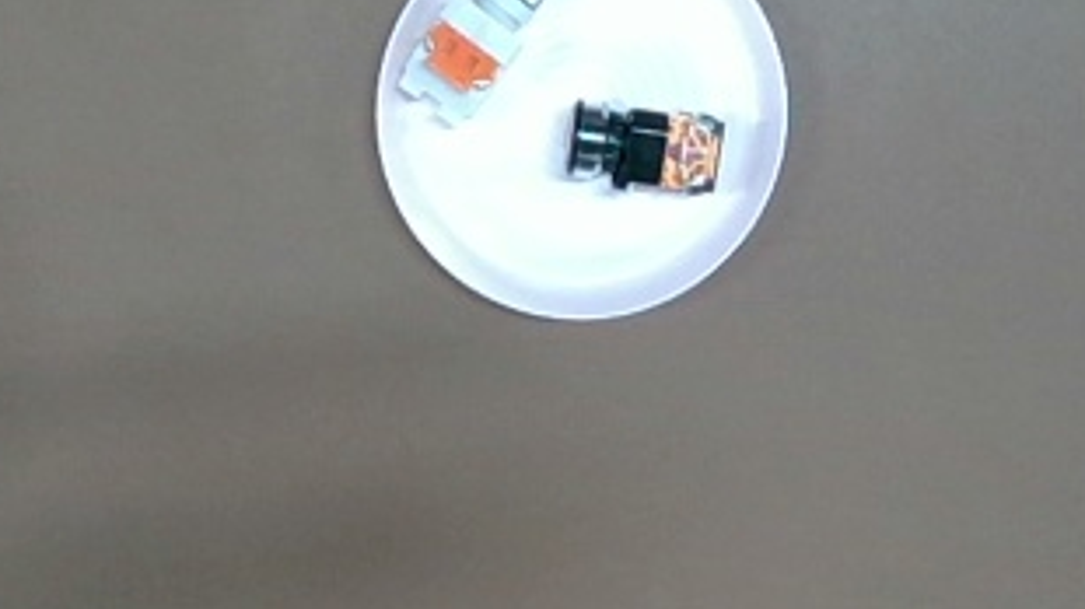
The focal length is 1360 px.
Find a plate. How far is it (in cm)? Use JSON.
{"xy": [652, 26], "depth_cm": 61.6}
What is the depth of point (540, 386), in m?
0.645
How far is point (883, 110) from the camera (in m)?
0.623
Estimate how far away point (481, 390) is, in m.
0.646
